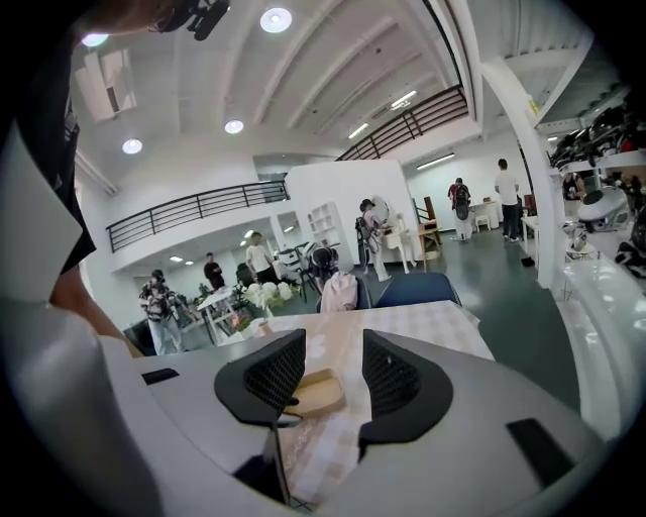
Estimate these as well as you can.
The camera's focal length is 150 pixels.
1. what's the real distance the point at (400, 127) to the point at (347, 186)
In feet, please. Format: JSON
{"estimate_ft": 8.6}
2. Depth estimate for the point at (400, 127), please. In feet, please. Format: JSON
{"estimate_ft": 11.0}
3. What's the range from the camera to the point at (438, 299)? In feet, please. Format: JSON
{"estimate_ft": 1.9}
